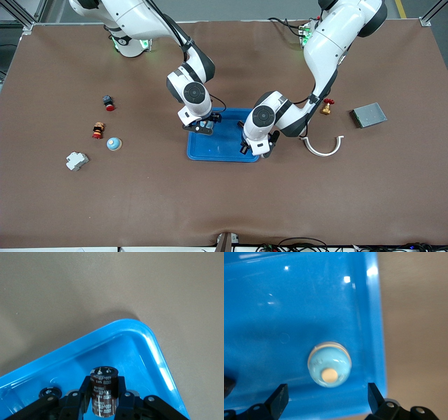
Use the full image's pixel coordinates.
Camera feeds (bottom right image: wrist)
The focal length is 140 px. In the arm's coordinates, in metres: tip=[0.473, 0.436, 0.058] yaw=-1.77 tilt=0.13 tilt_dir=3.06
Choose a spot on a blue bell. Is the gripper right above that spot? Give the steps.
Blue bell: at (329, 364)
Spot straight below the gripper: (328, 378)
Error right in the picture: about 0.001 m
Error up in the picture: about 0.019 m
Picture right, in the arm's axes = (cos(yaw), sin(yaw)) = (cos(-1.77), sin(-1.77)) = (-0.198, -0.980)
Picture up, in the arm's axes = (-sin(yaw), cos(yaw)) = (0.980, -0.198)
Move = error right * picture right + error up * picture up = 0.001 * (-0.198, -0.980) + 0.019 * (0.980, -0.198) = (0.018, -0.005) m
Goal = tip + move = (0.473, 0.436) + (0.018, -0.005) = (0.491, 0.431) m
Distance to move = sqrt(0.018^2 + (-0.005)^2) = 0.019 m
Lined up (within 0.02 m)? 0.019 < 0.02, so yes
